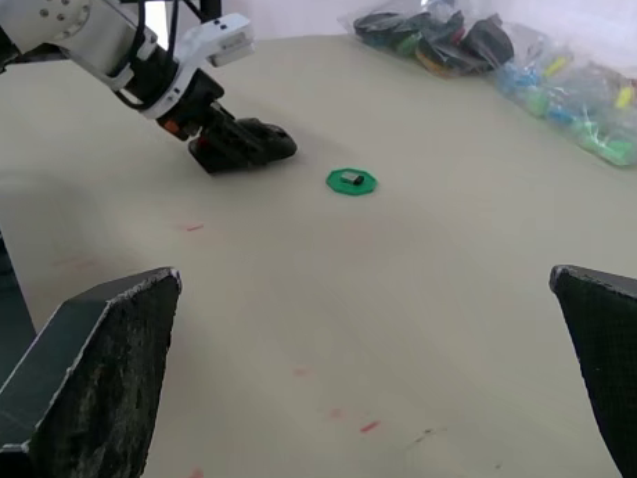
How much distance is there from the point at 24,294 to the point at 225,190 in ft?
0.635

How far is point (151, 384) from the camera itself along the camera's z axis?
0.083 metres

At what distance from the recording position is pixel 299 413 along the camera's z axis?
0.967ft

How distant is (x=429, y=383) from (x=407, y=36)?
703mm

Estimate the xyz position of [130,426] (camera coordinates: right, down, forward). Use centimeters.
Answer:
(-2.7, 2.7, 7.5)

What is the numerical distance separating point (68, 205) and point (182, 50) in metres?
0.167

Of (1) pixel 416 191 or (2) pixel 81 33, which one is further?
(1) pixel 416 191

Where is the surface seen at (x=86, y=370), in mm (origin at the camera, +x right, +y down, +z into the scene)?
(-28, 16, 64)

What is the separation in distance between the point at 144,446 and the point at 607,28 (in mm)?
1010

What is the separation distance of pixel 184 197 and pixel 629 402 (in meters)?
0.437

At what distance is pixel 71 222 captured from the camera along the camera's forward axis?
1.421ft

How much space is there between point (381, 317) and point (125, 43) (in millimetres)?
297

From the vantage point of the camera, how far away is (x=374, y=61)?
0.877 meters

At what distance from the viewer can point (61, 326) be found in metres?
0.068

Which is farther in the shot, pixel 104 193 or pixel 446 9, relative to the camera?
pixel 446 9

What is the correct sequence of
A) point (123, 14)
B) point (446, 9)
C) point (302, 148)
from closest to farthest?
point (123, 14) < point (302, 148) < point (446, 9)

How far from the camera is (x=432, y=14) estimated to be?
0.895 metres

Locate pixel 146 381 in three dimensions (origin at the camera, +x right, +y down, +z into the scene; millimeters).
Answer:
(-27, 22, 81)

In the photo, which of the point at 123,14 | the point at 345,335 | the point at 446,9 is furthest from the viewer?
the point at 446,9

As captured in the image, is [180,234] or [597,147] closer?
[180,234]

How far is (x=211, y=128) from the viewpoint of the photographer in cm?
50.0

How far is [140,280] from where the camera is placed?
0.086m

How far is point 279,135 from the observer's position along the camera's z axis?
541mm
